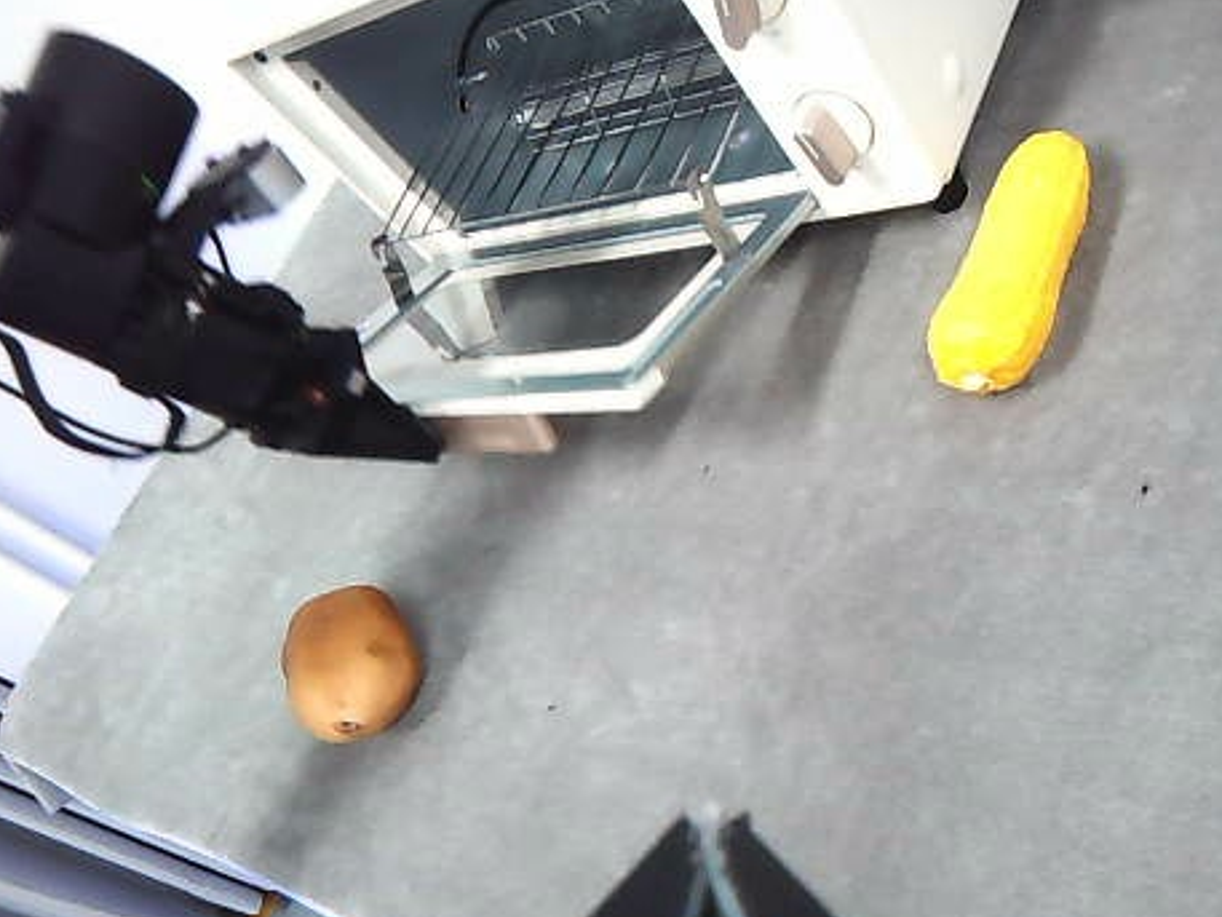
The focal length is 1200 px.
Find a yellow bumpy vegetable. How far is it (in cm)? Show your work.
Location: (1014, 260)
Edges: (971, 242), (1065, 287)
Apparent size = √((1065 − 971)² + (287 − 242)²) = 104 px
Physical size ≈ 4.2 cm
Depth = focal length × physical size / apparent size = 1200 × 4.2 / 104 = 48.5 cm
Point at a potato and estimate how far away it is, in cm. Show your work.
Location: (351, 661)
Edges: (285, 686), (416, 642)
Apparent size = √((416 − 285)² + (686 − 642)²) = 138 px
Physical size ≈ 6.5 cm
Depth = focal length × physical size / apparent size = 1200 × 6.5 / 138 = 56.5 cm
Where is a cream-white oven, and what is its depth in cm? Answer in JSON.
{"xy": [889, 54], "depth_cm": 48.9}
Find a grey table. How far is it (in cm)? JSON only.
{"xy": [913, 592], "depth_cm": 47.5}
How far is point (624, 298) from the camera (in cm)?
68.2
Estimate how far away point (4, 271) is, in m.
0.448
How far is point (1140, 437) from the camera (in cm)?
45.1
